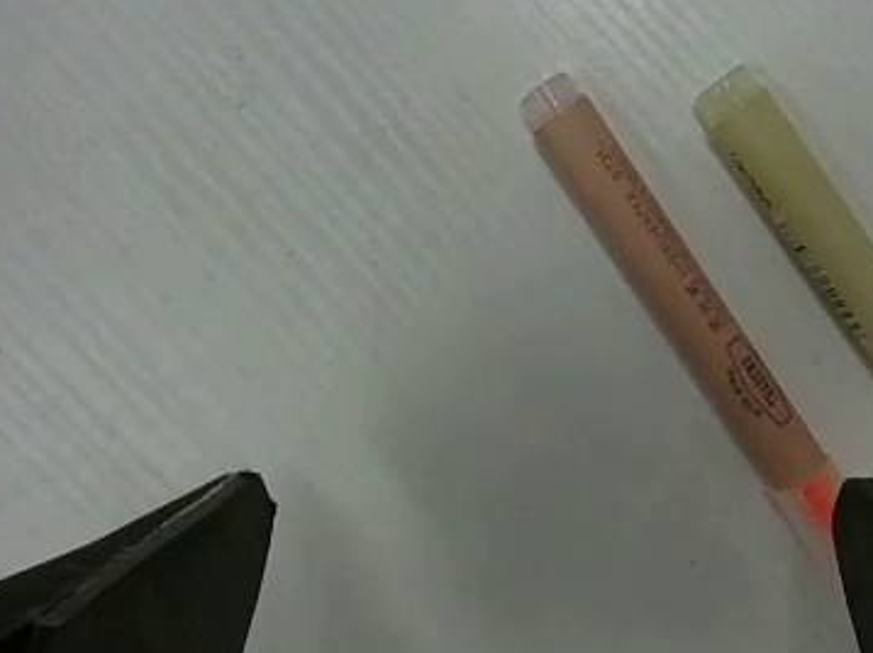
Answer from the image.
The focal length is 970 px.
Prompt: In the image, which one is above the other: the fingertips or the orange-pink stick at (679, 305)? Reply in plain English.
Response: In the image, the orange-pink stick at (679, 305) is above the fingertips.

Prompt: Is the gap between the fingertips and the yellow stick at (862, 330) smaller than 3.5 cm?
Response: No.

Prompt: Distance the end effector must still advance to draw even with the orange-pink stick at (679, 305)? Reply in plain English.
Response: The fingertips would draw even with the orange-pink stick at (679, 305) after a forward move of 3.6 cm.

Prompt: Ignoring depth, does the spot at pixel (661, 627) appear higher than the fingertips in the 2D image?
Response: No.

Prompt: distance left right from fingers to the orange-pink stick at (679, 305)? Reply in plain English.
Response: The left-right offset of the orange-pink stick at (679, 305) with respect to the end effector is 2.3 cm right.

